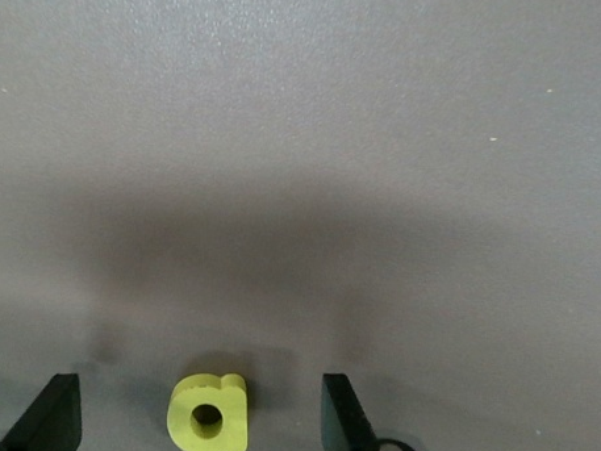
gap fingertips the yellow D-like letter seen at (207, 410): 6 millimeters
